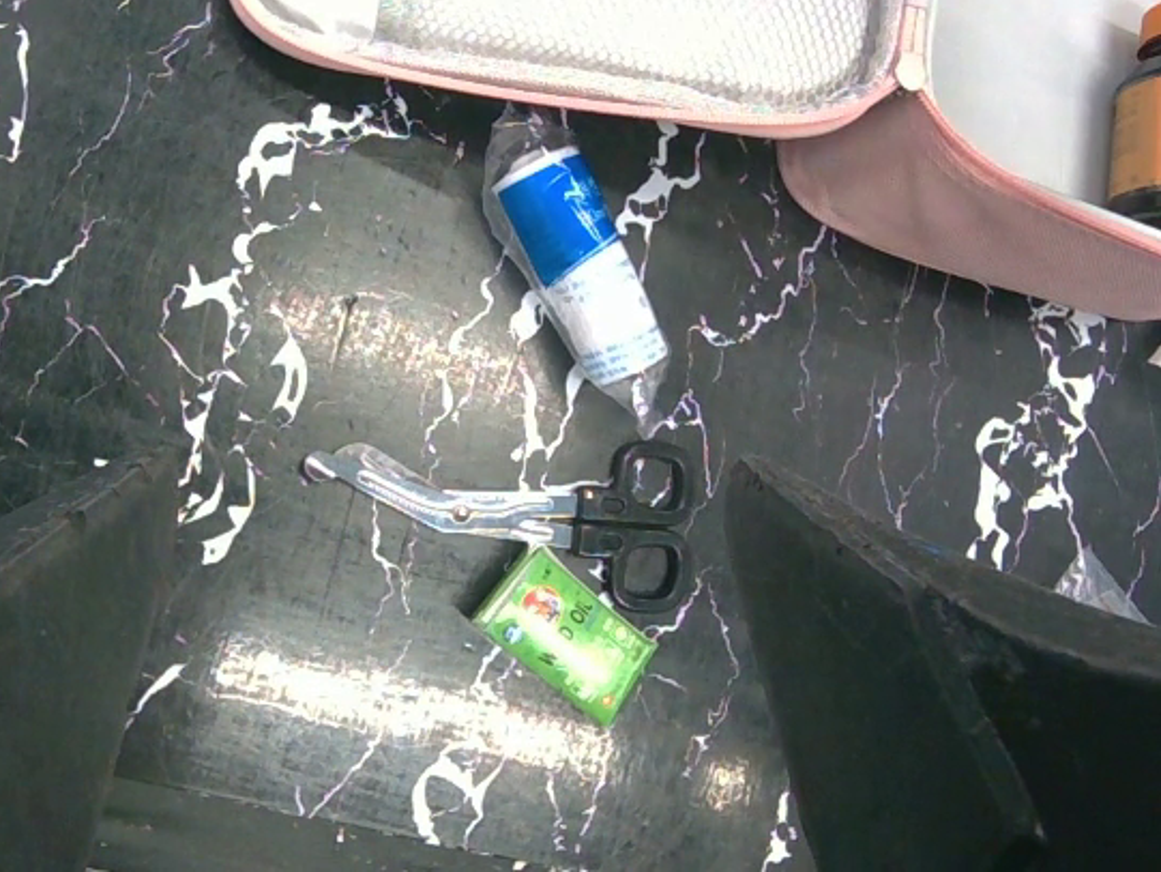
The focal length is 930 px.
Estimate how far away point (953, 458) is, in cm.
38.7
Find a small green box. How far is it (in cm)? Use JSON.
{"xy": [563, 634], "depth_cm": 31.0}
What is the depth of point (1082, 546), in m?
0.404
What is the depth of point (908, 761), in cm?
9.1
